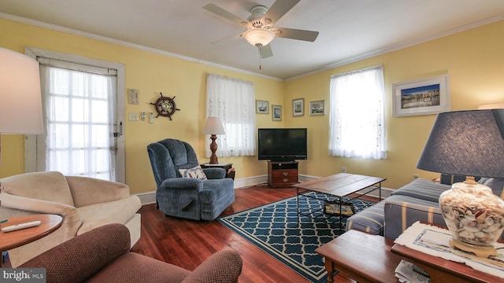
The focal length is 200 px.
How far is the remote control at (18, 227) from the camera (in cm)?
101.7
